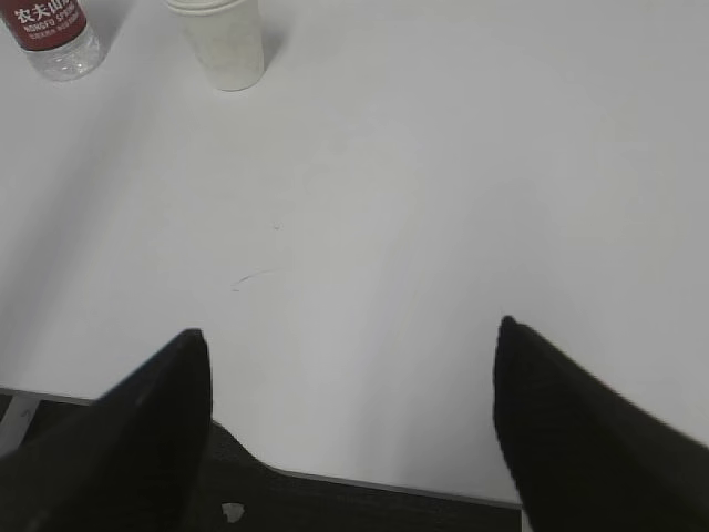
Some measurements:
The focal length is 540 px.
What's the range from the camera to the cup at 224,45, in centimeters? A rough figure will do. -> 45 centimeters
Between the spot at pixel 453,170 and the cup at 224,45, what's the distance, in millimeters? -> 213 millimeters
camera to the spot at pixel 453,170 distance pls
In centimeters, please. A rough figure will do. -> 43 centimeters
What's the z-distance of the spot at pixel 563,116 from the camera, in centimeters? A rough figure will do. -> 45 centimeters
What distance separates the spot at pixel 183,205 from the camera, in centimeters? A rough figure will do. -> 43 centimeters
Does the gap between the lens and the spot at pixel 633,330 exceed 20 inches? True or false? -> false
